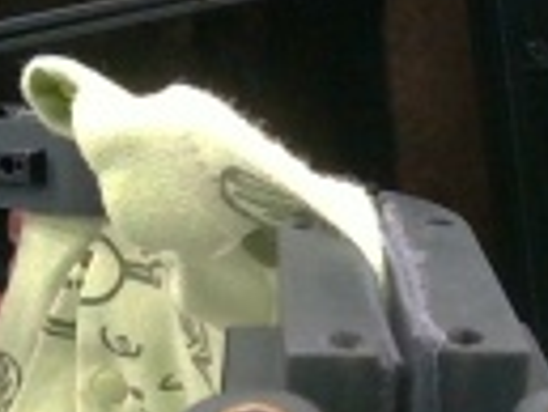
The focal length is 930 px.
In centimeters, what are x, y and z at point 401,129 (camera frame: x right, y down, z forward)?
(22.2, -13.2, 160.8)

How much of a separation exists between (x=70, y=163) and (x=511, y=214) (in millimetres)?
1466

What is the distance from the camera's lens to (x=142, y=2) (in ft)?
3.973

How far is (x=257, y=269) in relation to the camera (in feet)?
0.423

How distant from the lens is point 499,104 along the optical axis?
5.083 ft

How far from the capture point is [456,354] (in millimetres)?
76

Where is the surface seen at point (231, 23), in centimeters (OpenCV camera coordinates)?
(-6.3, -27.5, 139.7)

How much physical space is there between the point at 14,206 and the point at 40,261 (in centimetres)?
1.5

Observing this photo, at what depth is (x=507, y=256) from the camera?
1662mm

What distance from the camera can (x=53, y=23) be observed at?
116.7 cm

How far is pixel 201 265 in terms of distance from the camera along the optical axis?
134 mm

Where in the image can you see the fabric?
[231,210]

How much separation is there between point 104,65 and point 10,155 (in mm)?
1109

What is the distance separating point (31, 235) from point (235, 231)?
0.123 m

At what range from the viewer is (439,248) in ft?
0.317
